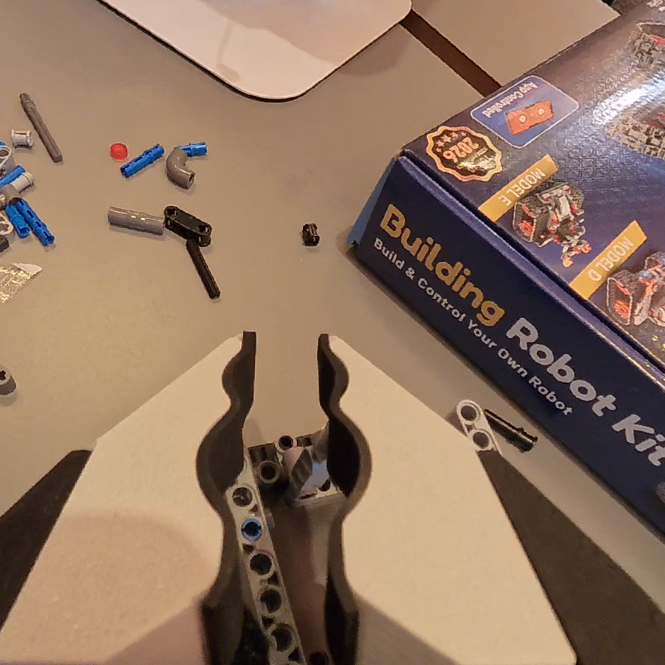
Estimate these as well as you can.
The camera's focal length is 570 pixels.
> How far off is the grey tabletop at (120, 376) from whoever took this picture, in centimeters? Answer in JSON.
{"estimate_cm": 21.5}
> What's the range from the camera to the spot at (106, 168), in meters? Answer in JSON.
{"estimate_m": 0.270}
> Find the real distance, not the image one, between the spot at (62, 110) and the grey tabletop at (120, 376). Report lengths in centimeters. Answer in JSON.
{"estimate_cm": 15.1}
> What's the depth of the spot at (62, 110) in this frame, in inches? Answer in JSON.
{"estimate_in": 11.1}
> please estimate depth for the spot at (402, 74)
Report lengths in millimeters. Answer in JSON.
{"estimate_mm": 365}
